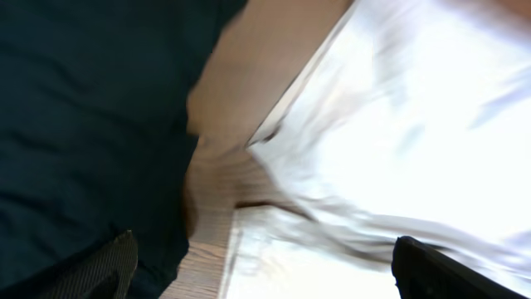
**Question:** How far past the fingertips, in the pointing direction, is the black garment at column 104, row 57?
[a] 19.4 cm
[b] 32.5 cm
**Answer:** [a]

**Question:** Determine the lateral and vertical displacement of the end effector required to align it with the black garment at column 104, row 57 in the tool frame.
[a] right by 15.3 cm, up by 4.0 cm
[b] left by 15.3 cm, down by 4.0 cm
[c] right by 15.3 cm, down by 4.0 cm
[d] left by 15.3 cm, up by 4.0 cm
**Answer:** [d]

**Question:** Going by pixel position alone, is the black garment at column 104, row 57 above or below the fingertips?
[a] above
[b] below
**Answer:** [a]

